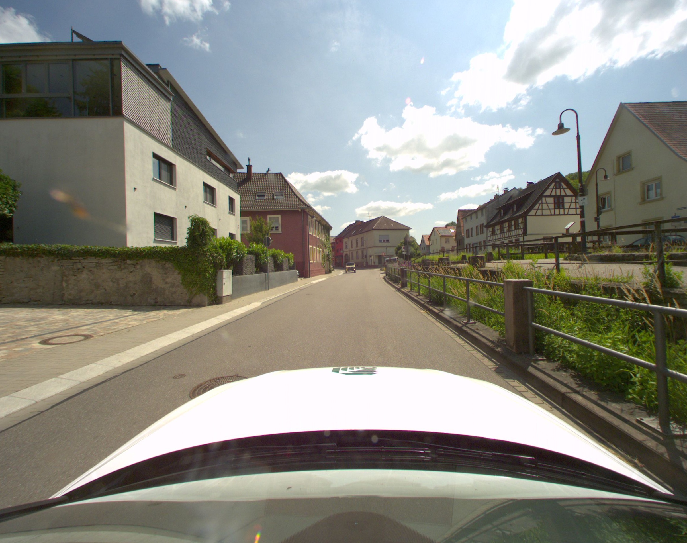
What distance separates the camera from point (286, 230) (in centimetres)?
2908

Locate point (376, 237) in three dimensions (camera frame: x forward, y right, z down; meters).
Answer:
(62.35, 7.70, -7.70)

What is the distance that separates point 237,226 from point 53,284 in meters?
14.8

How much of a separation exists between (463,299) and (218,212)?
1847 cm

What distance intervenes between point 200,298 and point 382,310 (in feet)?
21.4

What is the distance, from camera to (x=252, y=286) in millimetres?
14047

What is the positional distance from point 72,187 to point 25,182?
1.88m

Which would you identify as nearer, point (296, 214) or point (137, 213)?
point (137, 213)

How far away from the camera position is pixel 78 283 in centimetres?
923

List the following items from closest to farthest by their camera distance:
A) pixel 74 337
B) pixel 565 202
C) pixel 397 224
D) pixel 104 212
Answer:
pixel 74 337 < pixel 104 212 < pixel 565 202 < pixel 397 224

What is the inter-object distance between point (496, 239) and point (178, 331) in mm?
46938

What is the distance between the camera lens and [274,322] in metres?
7.32

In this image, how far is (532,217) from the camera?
34.7 meters

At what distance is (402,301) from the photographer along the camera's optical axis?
10.6 meters

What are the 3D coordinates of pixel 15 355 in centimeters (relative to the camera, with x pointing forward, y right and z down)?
(474, -536, 136)

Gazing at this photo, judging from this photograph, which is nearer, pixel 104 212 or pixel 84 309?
pixel 84 309

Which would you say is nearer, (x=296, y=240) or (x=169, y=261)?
(x=169, y=261)

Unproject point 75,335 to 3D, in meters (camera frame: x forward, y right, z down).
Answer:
(5.97, -5.57, 1.32)

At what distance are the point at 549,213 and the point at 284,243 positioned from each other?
33.5 metres

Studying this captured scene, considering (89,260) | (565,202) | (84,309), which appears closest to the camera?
(84,309)

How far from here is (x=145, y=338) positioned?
5.65m

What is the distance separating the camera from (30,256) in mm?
8905

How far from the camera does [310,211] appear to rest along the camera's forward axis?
98.1 ft
